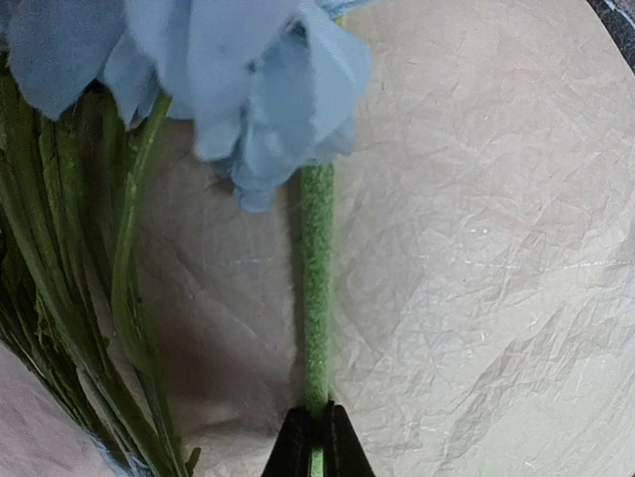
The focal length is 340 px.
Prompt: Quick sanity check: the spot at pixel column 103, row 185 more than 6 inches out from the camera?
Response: No

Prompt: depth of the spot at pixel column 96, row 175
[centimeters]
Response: 7.0 centimeters

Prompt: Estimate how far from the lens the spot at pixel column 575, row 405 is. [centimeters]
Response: 9.9 centimeters

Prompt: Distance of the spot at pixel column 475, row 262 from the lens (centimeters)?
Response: 8.5 centimeters

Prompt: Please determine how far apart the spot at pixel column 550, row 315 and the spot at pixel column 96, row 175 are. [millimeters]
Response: 137 millimeters

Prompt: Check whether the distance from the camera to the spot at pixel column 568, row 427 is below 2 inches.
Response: No

